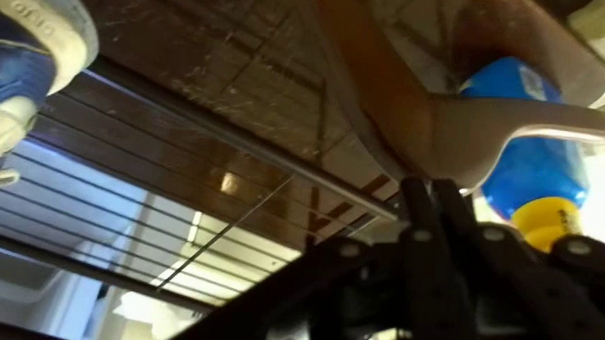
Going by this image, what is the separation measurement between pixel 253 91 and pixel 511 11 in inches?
10.08

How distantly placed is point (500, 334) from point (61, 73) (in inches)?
9.88

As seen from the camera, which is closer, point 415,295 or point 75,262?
point 415,295

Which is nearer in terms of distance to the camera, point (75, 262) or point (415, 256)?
point (415, 256)

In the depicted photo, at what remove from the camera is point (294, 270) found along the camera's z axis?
114 millimetres

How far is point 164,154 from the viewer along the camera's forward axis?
602 millimetres

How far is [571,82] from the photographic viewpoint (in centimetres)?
47.9

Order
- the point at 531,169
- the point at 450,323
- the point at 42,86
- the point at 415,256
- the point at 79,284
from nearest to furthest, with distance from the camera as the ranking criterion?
the point at 450,323 < the point at 415,256 < the point at 42,86 < the point at 531,169 < the point at 79,284

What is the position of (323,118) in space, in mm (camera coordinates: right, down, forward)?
(23, -55, 552)

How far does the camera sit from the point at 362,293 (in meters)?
0.120

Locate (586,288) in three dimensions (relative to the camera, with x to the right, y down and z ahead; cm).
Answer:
(6.3, 2.6, 11.1)

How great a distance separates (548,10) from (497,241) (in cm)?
37.8

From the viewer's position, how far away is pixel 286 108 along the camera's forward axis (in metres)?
0.546

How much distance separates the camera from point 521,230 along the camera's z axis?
0.398 m

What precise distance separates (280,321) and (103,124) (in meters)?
0.524

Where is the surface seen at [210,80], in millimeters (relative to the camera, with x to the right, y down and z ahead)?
(-92, -90, 524)

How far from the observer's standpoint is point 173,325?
1.176 m

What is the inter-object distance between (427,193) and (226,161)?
465mm

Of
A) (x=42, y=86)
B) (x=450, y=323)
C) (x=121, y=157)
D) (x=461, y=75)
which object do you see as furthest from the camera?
(x=121, y=157)

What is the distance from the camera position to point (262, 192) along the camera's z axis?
0.646 m

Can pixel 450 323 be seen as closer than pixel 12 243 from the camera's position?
Yes

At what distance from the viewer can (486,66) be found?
467mm

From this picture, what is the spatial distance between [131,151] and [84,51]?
1.107ft
